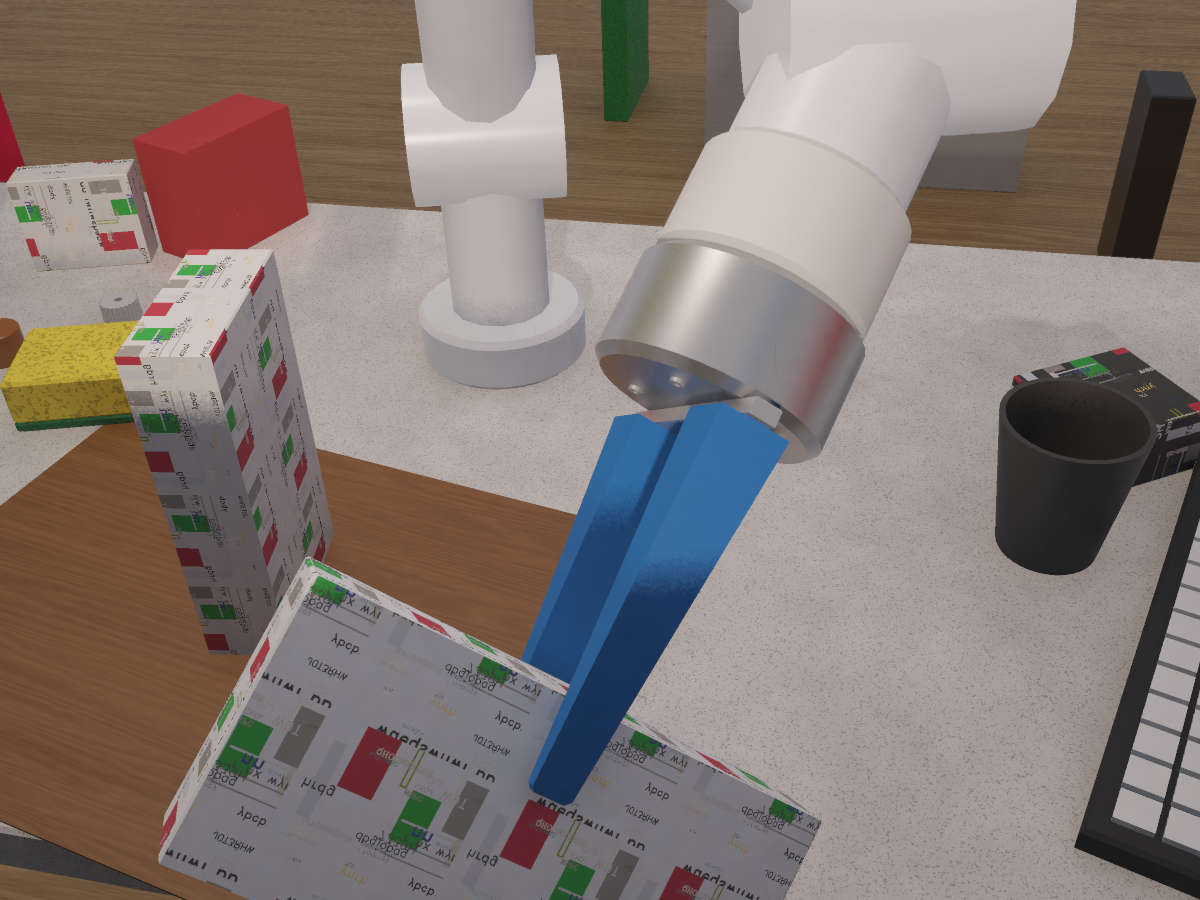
**Does pixel <902, 743> fall at a range of less than 900 millimetres from the camera?**
Yes.

**Am I right that the box seen at <83, 214> is closer to the camera than the cup seen at <1059, 491>, or not?**
No.

**camera to pixel <960, 467> longer than camera to pixel <1042, 98>?**
Yes.

**Next: pixel <671, 116> or pixel <41, 198>, which is closer to the camera?**
Pixel <41, 198>.

**If you measured straight from the box seen at <83, 214> to the cup seen at <1059, 491> with a ruler, what would you get, in millimetres?**
Approx. 698 millimetres.

**390 millimetres: is the gear seen at <120, 307> farther than that from the camera?**
Yes.

**Can you measure the gear seen at <120, 307> to pixel <671, 116>, in millimetres?**
Approx. 2960 millimetres.

